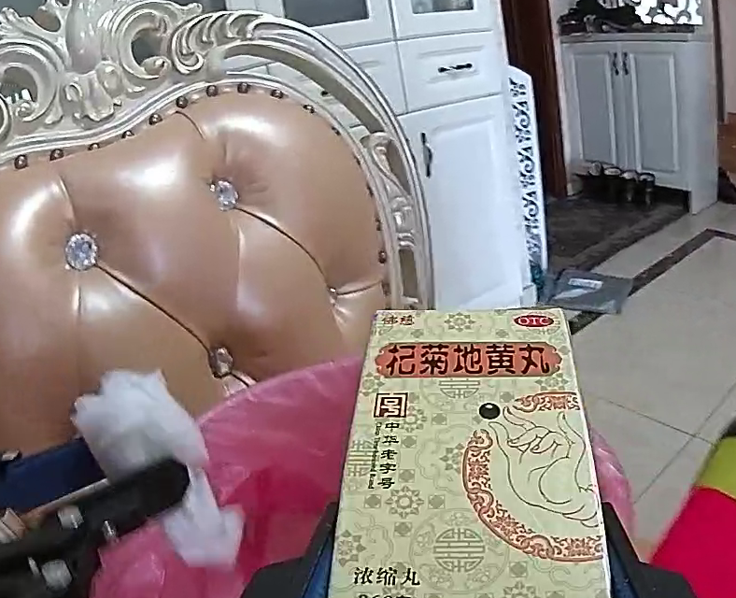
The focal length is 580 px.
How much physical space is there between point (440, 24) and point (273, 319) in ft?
4.548

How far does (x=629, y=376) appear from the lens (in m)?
1.561

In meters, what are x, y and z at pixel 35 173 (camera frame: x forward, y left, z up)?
(0.358, 0.241, 0.096)

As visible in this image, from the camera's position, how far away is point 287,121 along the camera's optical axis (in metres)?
0.481

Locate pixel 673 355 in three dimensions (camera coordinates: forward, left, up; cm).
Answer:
(159.3, -93.6, -15.8)

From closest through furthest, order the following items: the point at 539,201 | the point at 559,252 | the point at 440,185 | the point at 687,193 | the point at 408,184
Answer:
the point at 408,184, the point at 440,185, the point at 539,201, the point at 559,252, the point at 687,193

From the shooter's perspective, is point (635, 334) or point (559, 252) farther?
point (559, 252)

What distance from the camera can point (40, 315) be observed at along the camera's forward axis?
0.330 m

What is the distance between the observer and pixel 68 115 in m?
0.391

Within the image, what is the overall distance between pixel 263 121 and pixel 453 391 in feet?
1.303

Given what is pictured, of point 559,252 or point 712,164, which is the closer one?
point 559,252

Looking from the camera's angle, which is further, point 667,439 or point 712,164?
point 712,164

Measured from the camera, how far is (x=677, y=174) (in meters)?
2.717

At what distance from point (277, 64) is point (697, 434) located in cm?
130.8

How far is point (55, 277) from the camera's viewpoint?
0.343m

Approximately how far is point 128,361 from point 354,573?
31.1 centimetres

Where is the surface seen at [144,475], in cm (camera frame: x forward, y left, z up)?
(16.7, 7.3, -5.3)

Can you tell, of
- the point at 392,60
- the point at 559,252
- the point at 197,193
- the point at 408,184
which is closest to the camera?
the point at 197,193

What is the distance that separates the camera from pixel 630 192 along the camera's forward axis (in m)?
2.953

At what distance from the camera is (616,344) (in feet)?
5.665

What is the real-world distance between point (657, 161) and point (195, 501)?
124.69 inches

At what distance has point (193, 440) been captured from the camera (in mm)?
194

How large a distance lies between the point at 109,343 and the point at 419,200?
0.346 meters
